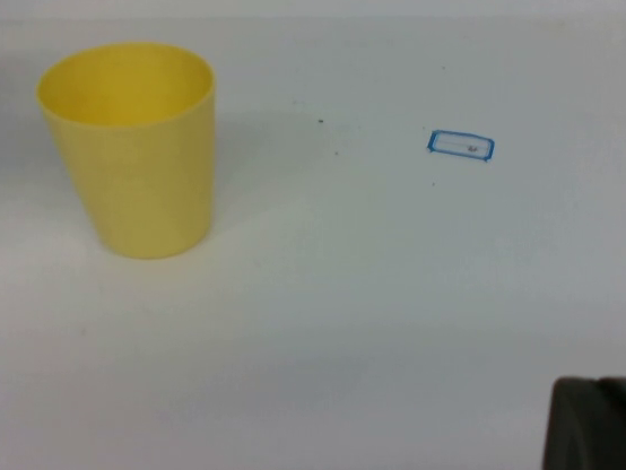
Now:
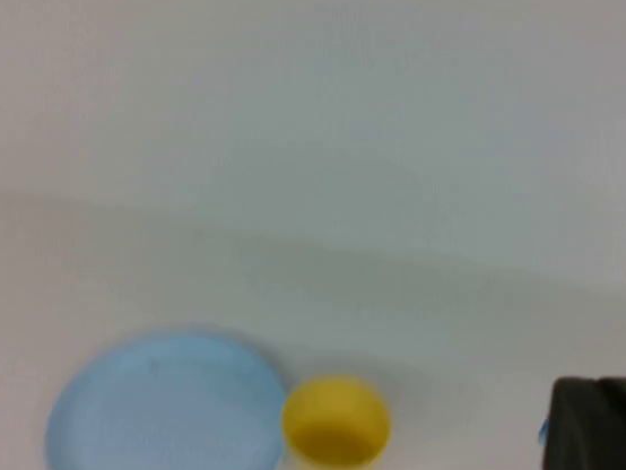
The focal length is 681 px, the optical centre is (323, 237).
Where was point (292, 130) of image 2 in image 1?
out of view
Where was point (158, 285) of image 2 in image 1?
out of view
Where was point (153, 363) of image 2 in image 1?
out of view
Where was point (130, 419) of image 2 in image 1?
out of view
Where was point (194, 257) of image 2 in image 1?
out of view
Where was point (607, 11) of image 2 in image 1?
out of view
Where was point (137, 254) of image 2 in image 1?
out of view
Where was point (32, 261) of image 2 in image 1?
out of view
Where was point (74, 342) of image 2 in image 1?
out of view
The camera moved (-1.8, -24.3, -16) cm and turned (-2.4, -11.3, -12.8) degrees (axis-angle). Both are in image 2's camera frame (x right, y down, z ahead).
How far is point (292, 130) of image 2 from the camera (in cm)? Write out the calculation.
In image 1: out of view, so can't triangulate
Depth: about 63.4 cm
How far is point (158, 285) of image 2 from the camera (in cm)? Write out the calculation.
In image 1: out of view, so can't triangulate
Depth: about 66.0 cm
